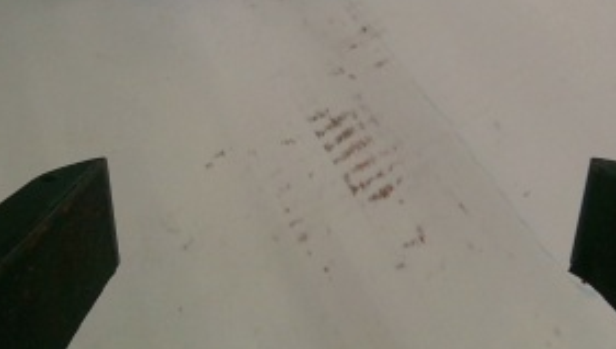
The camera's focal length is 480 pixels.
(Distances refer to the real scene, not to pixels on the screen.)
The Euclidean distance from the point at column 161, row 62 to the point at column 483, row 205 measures 23.6 centimeters.
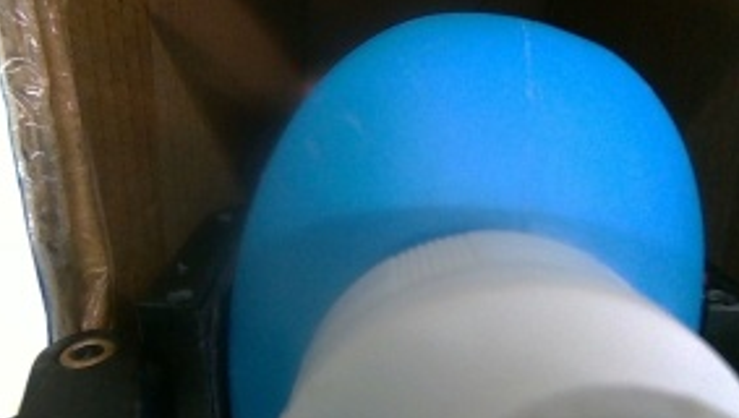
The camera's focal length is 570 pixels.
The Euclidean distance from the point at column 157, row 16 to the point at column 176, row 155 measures 2.3 centimeters.
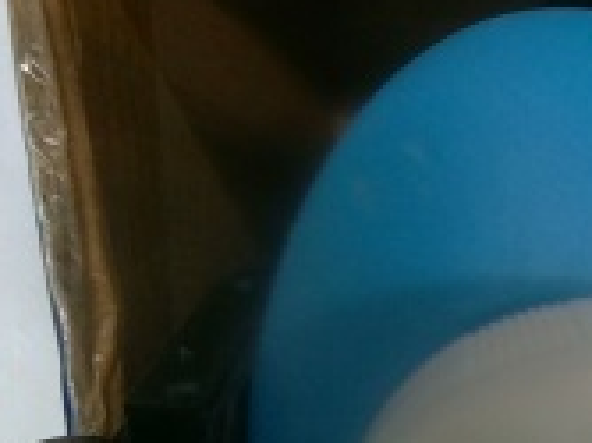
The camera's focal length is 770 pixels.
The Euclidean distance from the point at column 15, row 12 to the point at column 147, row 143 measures 2.7 centimeters.
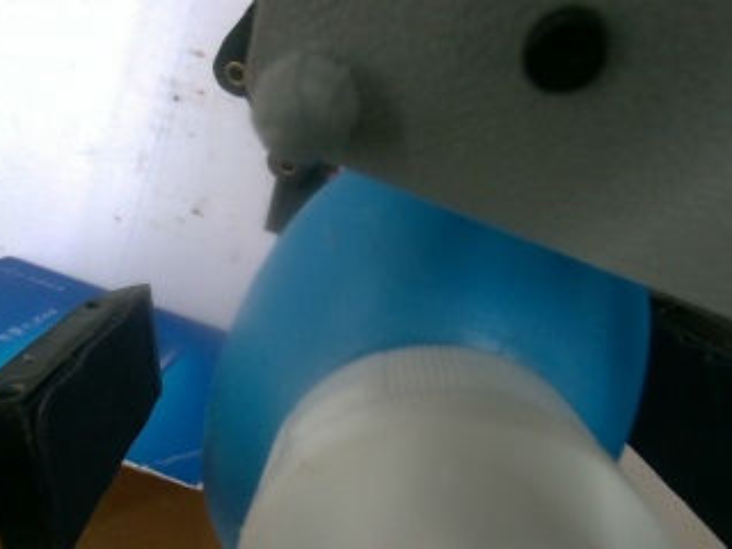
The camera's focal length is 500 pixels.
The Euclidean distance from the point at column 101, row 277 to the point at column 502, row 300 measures 35.7 centimeters.
